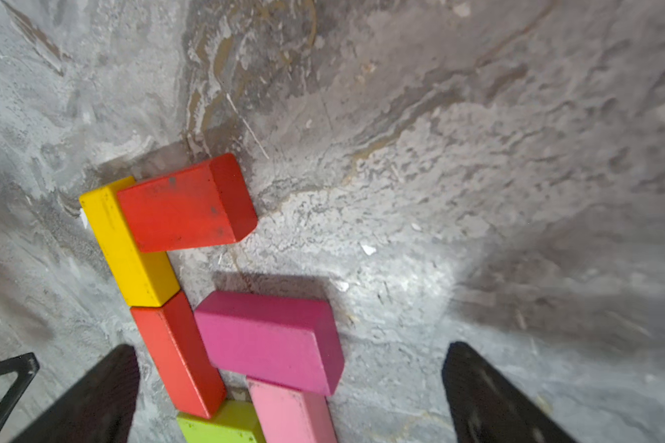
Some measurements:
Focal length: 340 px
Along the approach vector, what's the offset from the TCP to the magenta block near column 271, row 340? 2.6 centimeters
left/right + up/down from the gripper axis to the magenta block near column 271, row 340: left 0.9 centimeters and down 2.4 centimeters
